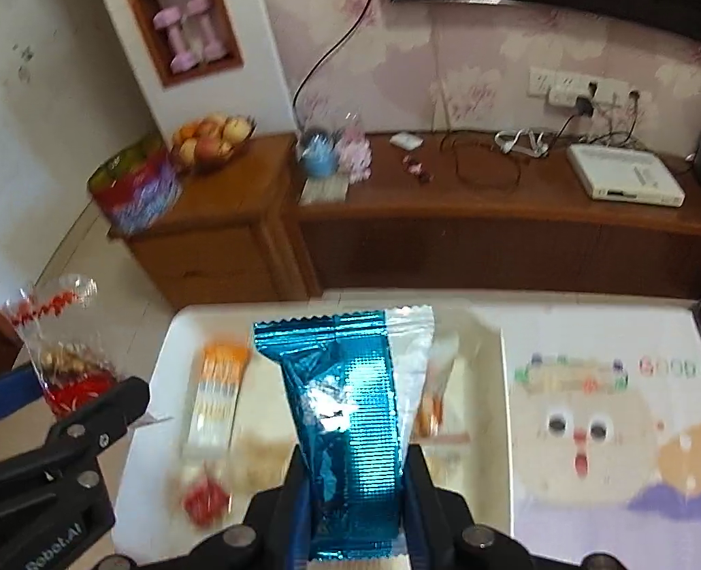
### distance from camera to point (x=480, y=337) (centimeters)? Digits only.
36.5

### distance from camera to point (x=310, y=17) (centimeters)? Digits only.
104.2

### distance from camera to point (x=47, y=416) (centimeters)? Digits only.
124.5

